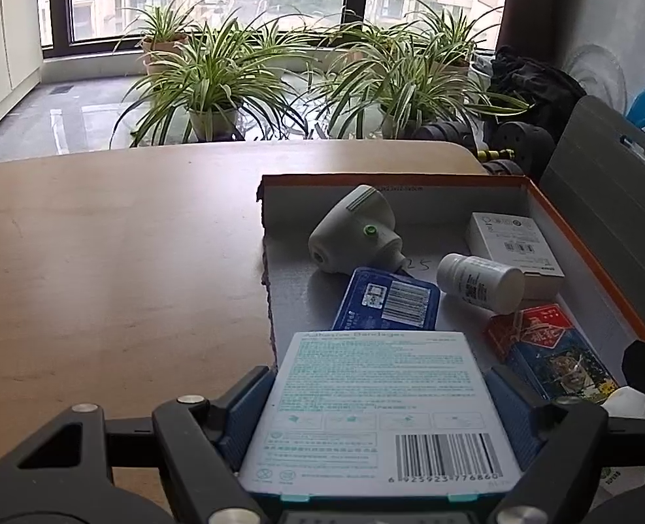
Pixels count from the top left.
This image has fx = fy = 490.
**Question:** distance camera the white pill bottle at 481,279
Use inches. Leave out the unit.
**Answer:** 11.9

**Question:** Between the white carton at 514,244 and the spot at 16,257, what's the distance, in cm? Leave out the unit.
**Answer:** 40.7

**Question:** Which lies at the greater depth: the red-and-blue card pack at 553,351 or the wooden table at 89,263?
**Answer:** wooden table

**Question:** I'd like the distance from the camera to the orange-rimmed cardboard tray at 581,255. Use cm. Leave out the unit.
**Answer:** 32.7

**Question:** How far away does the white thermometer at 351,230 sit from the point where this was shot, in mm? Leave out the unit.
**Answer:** 326

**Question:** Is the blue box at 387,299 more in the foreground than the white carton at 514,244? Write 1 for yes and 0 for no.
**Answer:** 1

